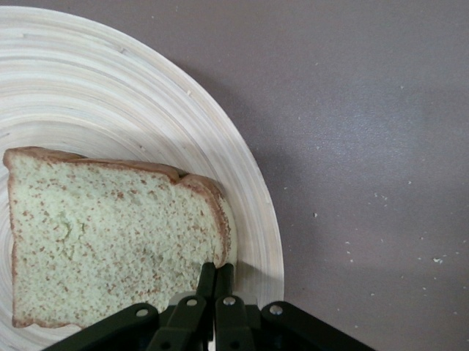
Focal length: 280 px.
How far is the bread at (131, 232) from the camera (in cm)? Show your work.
True size ~ 13.4 cm
Edges: (14, 239), (235, 227)
Size in the image = sqrt((235 - 14)**2 + (239 - 227)**2) = 221 px
Depth = focal length * true size / size in the image = 280 * 13.4 / 221 = 17.0 cm
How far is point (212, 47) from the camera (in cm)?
18.4
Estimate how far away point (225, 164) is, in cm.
15.2
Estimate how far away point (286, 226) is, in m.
0.19
